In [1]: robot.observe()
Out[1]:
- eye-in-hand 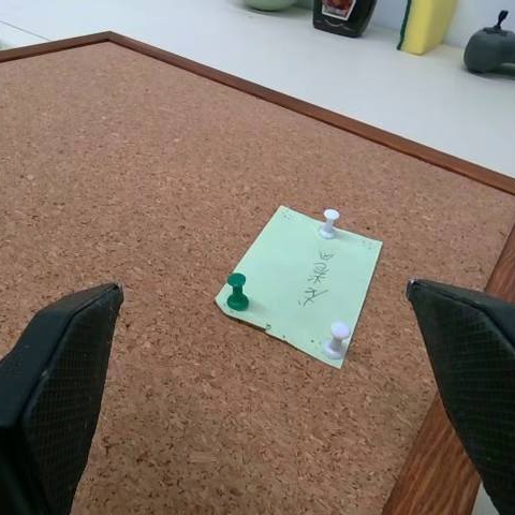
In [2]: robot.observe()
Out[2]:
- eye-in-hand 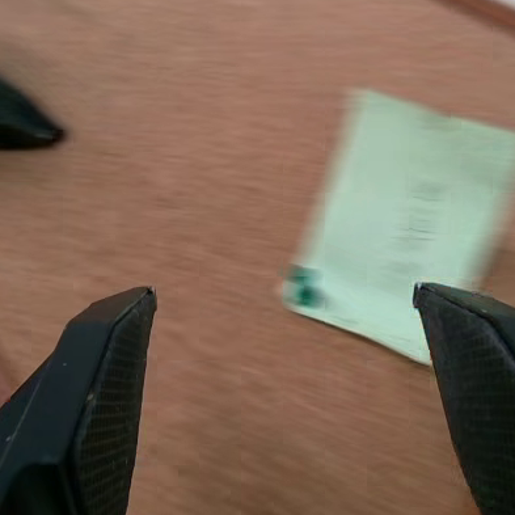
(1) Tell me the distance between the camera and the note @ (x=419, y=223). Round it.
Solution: approximately 0.16 meters
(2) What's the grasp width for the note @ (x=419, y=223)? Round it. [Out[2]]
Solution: approximately 0.06 meters
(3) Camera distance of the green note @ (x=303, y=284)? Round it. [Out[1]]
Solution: approximately 0.17 meters
